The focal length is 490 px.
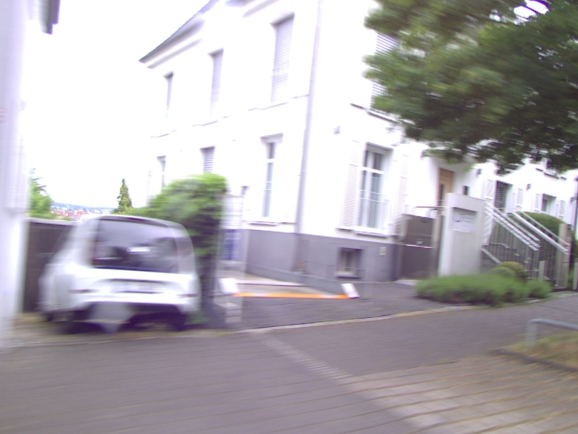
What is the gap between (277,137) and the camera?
13.1 m

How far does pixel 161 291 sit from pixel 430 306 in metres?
4.99

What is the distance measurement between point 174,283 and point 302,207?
6.00 meters

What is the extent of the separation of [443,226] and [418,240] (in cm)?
157

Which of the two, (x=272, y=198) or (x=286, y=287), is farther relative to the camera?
(x=272, y=198)

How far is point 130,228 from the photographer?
19.0 ft

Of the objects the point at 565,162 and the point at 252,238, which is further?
the point at 252,238

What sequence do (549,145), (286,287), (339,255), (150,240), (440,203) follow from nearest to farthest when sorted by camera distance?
(150,240), (286,287), (549,145), (339,255), (440,203)

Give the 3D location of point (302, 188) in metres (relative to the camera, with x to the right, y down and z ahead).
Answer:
(0.31, -0.64, 11.69)

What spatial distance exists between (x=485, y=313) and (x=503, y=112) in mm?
3869

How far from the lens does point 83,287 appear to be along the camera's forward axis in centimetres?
542

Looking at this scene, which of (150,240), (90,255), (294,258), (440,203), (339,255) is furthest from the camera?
(440,203)

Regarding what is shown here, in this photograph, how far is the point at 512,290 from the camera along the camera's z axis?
10.6 metres

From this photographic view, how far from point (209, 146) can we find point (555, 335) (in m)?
11.5

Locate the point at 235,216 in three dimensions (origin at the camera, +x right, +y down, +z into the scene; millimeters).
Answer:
(-750, -6, 6735)

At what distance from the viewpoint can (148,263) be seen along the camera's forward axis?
580 cm

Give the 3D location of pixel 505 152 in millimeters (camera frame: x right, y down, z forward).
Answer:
(3928, -1116, 9297)

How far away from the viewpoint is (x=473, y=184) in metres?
16.2

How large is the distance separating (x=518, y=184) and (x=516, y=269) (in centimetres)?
745

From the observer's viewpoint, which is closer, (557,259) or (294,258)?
(294,258)

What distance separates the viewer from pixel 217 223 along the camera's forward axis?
740 centimetres

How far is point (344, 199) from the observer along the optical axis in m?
12.4

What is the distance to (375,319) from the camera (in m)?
7.37
